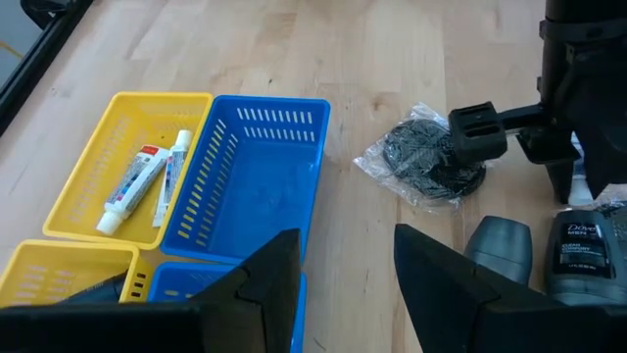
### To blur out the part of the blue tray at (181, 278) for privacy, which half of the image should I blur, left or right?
left

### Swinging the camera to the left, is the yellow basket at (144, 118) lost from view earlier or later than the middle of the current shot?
later

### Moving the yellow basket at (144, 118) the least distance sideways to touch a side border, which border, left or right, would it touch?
left

